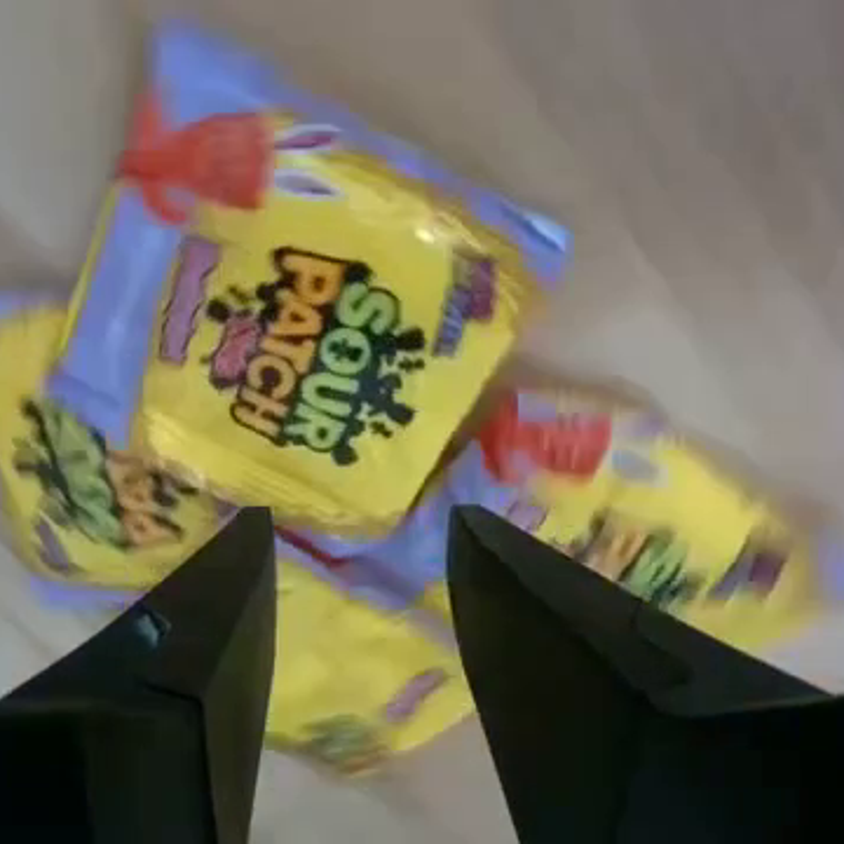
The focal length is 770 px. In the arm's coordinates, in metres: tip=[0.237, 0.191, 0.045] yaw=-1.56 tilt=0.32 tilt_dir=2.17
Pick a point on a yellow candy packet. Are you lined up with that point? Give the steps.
Yellow candy packet: pixel (315, 280)
Spot straight below the gripper: (426, 410)
Offset right in the picture ≈ -0.022 m
Offset up in the picture ≈ 0.023 m
Picture right, in the arm's axes = (cos(yaw), sin(yaw)) = (cos(-1.56), sin(-1.56)) = (0.011, -1.000)
Picture up, in the arm's axes = (-sin(yaw), cos(yaw)) = (1.000, 0.011)
Move = offset right × picture right + offset up × picture up = -0.022 × (0.011, -1.000) + 0.023 × (1.000, 0.011) = (0.023, 0.022) m
New position = tip + move = (0.237, 0.191) + (0.023, 0.022) = (0.260, 0.213) m
Distance to move = √(0.023² + 0.022²) = 0.032 m
Lined up (within 0.02 m)? 0.032 ≥ 0.02, so no
